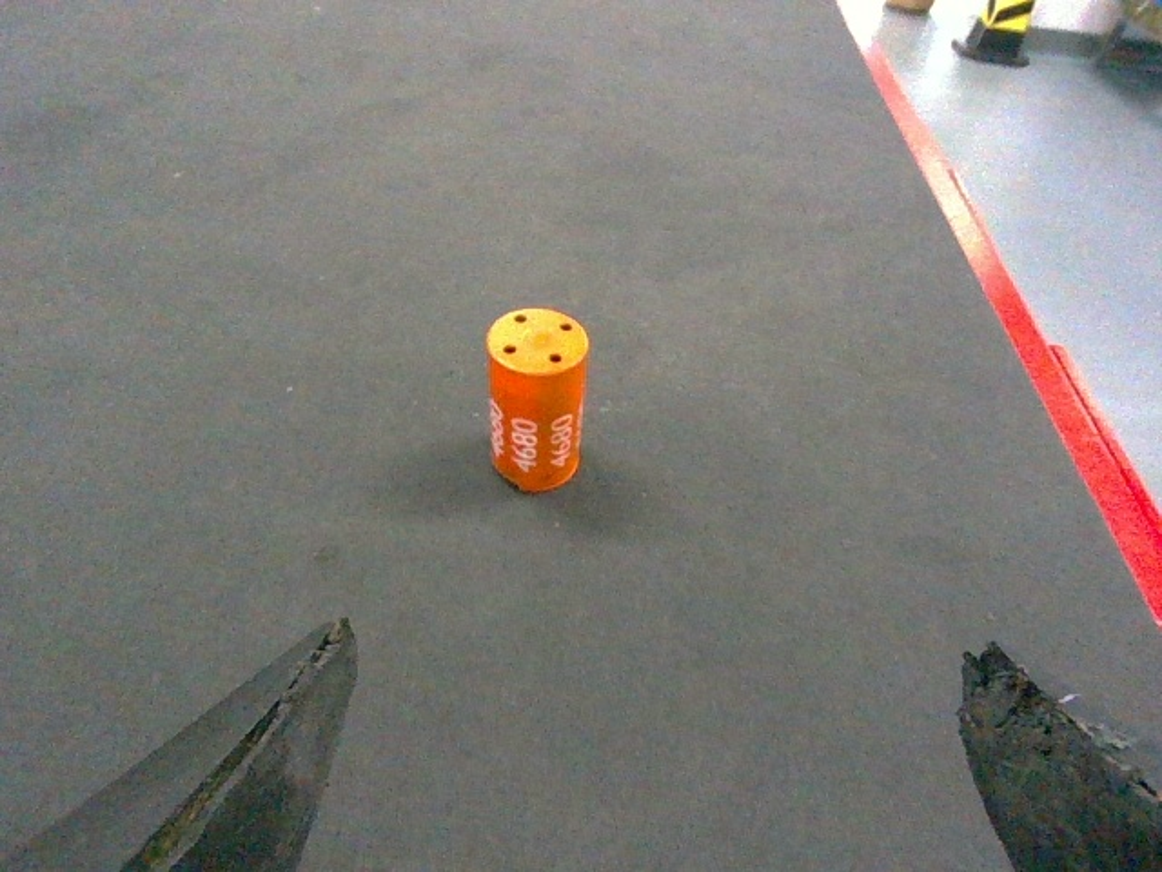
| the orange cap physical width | 4.2 centimetres. |
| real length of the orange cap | 8.9 centimetres. |
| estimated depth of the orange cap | 31.3 centimetres. |
